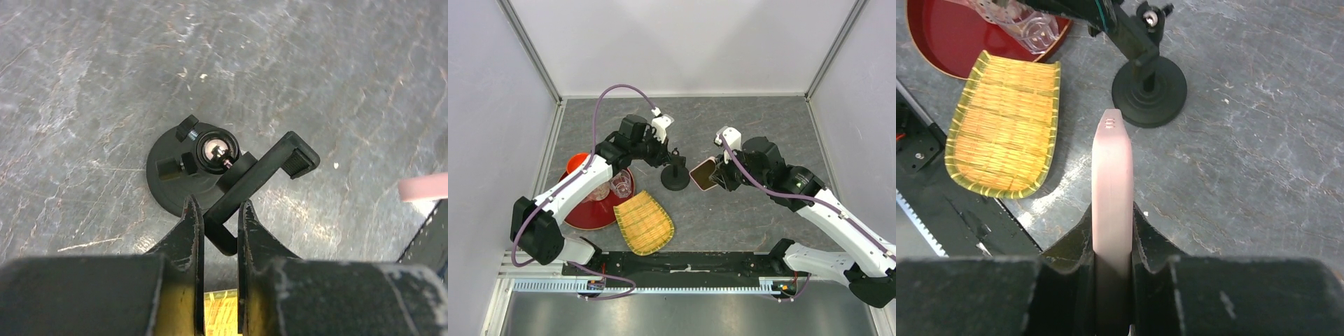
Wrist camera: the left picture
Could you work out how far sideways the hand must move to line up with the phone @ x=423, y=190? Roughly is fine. Around 10 cm right.
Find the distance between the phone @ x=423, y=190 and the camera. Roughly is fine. 14 cm or so.
